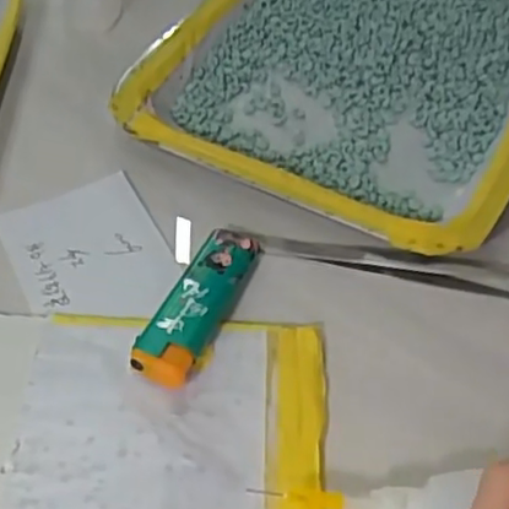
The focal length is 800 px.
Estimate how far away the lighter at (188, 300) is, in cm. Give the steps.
Edges: (246, 234), (147, 379)
Real span: about 6.9 cm
Span in pixels = sqrt((246 - 147)^2 + (379 - 234)^2) = 176 px
Depth = focal length * real span / span in pixels = 800 * 6.9 / 176 = 31.4 cm
